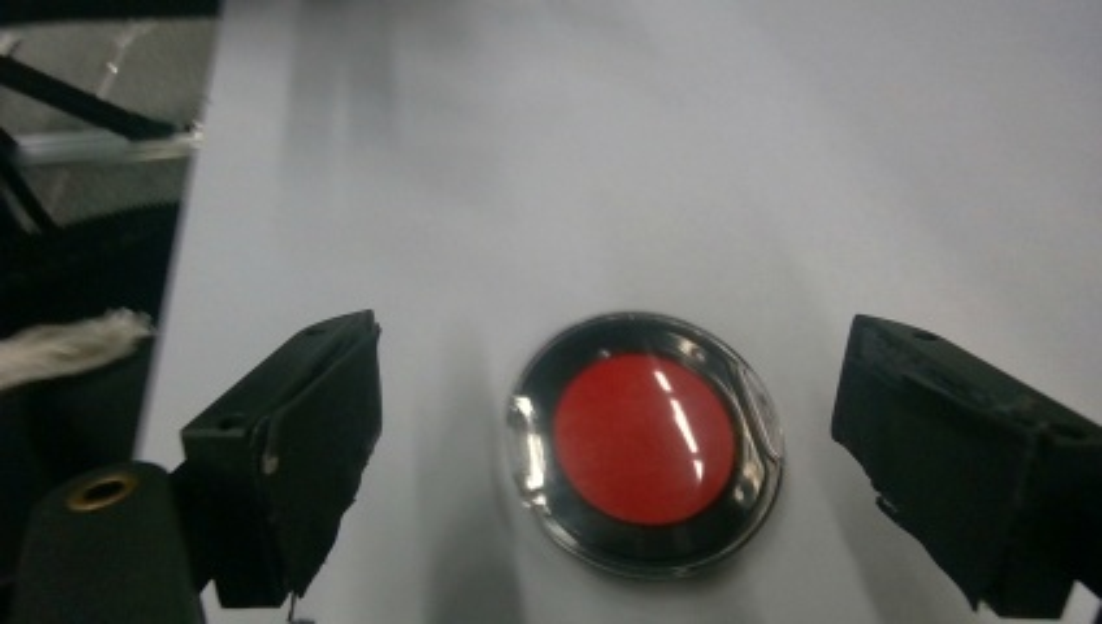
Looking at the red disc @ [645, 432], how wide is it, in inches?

1.5

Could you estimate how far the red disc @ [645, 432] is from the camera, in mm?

125

